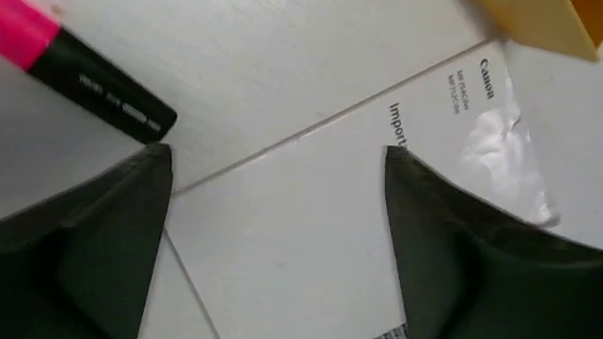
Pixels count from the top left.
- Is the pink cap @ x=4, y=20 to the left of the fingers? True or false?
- True
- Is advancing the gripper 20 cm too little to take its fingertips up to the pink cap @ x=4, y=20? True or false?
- False
